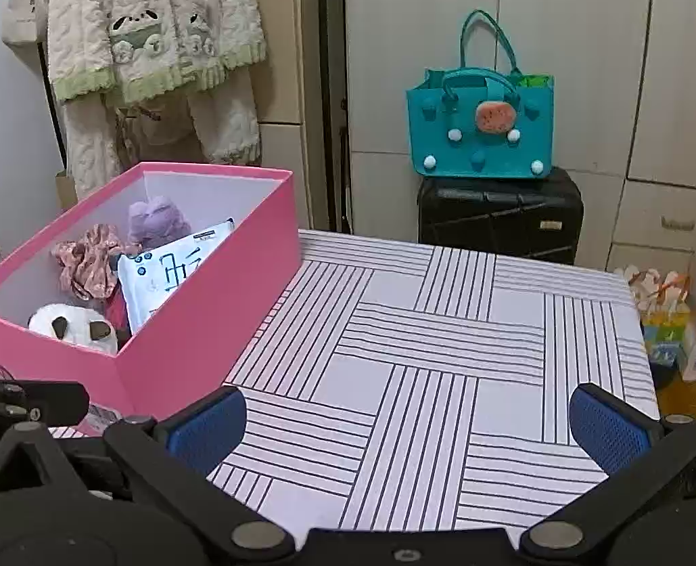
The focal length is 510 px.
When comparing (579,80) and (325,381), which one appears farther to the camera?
(579,80)

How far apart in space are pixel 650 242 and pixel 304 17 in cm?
108.0

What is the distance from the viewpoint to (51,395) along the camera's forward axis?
0.17 meters

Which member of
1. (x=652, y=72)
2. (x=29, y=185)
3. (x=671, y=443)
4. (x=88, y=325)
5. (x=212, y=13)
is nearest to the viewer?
(x=671, y=443)

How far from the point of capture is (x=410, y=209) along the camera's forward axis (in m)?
1.26

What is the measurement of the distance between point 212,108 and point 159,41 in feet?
1.10

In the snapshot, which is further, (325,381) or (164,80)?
(164,80)

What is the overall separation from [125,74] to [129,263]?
67.2cm

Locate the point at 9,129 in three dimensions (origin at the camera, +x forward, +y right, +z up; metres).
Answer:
(1.215, -1.034, 0.446)

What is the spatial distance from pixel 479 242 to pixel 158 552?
101.7cm

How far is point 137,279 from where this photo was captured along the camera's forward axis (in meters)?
0.42

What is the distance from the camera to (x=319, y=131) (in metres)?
1.41

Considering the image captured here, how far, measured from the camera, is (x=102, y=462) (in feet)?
0.28

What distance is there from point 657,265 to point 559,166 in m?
0.40

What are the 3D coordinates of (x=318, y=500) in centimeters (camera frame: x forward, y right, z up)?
(30.6, -2.2, -14.1)

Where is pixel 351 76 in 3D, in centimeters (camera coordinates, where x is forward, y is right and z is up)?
(110.9, 0.0, 48.1)

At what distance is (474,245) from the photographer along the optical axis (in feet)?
3.37

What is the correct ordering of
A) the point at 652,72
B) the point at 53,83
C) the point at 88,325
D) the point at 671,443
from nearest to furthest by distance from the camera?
the point at 671,443
the point at 88,325
the point at 53,83
the point at 652,72

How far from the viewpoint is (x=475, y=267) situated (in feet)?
1.73

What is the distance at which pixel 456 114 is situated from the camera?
36.80 inches

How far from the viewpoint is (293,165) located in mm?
1412

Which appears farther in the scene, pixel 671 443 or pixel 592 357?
pixel 592 357

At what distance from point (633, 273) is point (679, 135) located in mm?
393
